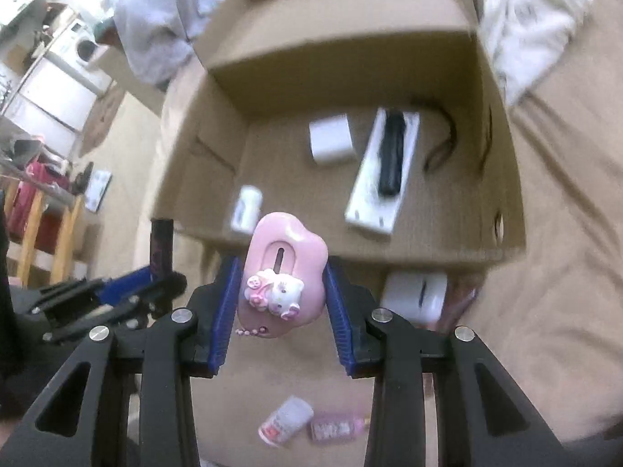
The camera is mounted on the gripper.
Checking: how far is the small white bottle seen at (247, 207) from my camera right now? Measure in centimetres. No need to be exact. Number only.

29

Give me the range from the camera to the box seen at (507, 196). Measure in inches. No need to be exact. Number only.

6

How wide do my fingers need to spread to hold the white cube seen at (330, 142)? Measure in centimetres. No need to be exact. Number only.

4

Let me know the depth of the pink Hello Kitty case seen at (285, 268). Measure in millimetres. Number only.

122

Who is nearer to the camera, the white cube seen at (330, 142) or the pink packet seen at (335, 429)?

pink packet

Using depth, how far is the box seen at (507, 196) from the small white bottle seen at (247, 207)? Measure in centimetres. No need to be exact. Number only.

24

